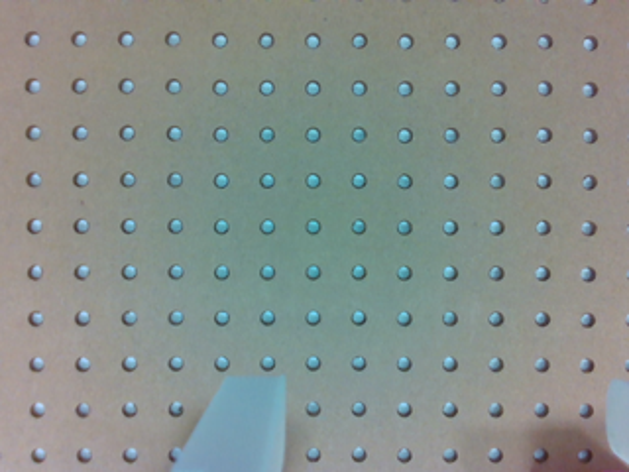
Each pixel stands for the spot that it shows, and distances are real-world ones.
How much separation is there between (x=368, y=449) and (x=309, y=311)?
8.1 cm

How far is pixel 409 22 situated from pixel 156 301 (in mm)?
201

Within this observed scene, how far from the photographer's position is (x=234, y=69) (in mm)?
323

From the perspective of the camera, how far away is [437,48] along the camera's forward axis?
0.323 m

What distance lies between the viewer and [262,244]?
0.326 meters

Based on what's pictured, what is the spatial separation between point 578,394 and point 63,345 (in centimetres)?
27.8

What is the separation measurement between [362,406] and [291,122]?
0.158m

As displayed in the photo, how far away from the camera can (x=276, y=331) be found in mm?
327

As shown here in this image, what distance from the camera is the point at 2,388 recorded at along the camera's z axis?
0.326 meters

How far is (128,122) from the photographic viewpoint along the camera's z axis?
32.3cm

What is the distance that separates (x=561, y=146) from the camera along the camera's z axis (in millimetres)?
325

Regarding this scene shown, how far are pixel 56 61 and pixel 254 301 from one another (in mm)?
165

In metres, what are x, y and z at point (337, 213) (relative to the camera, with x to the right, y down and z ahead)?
(0.011, -0.012, 0.326)

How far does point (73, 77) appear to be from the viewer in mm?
322

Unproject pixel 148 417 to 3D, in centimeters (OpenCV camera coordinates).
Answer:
(-9.0, 9.8, 32.7)

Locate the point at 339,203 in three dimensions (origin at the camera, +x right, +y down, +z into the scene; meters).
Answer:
(0.013, -0.017, 0.325)

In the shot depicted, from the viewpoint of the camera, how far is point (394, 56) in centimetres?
32.3

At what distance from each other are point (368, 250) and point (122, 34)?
17.3 cm
